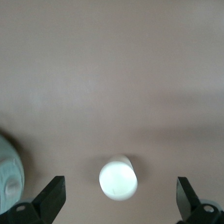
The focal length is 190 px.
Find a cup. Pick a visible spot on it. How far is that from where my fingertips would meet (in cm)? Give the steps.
Where the fingertips would meet: at (120, 186), depth: about 16.4 cm
Cup: at (117, 180), depth: about 39.2 cm
Ahead = object depth - fingertip depth = 39.2 - 16.4 = 22.8 cm
Right of the fingertips: about -2.2 cm
Down from the fingertips: about 7.3 cm
Distance = sqrt(ahead^2 + right^2 + down^2) = sqrt(22.8^2 + (-2.2)^2 + 7.3^2) = 24.0 cm
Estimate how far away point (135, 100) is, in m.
0.462
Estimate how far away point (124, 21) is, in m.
0.443
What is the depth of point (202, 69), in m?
0.457
